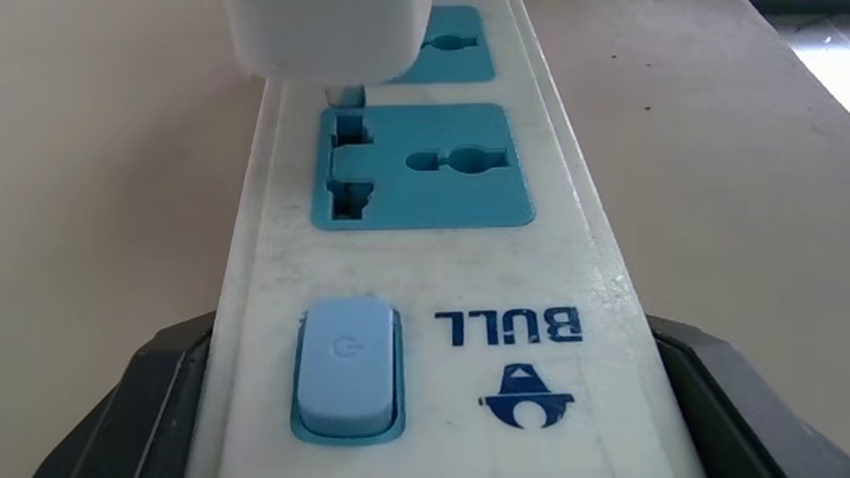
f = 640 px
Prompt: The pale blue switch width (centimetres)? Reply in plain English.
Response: Close to 1.1 centimetres.

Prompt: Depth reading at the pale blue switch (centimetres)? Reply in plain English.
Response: 7.2 centimetres, roughly.

